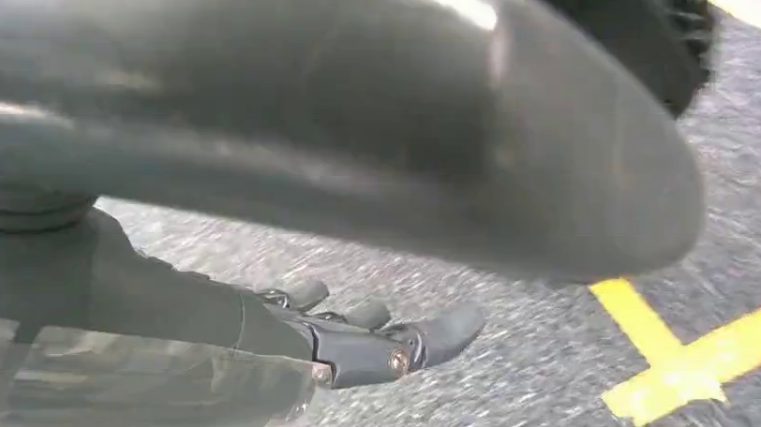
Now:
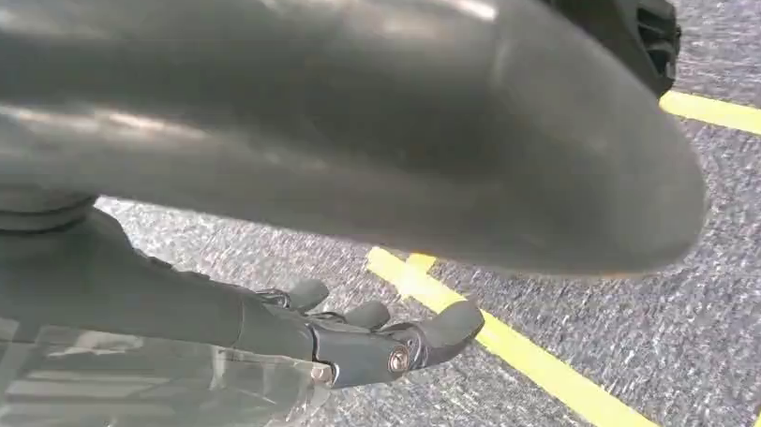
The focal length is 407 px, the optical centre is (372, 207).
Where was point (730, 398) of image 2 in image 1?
out of view
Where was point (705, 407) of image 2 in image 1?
out of view
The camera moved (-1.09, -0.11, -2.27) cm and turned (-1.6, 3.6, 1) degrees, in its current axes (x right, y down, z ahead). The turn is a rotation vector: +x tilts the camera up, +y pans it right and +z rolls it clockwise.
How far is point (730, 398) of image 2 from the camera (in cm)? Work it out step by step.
In image 1: out of view, so can't triangulate
Estimated depth: about 18.7 cm
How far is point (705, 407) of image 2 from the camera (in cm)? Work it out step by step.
In image 1: out of view, so can't triangulate
Estimated depth: about 18.9 cm
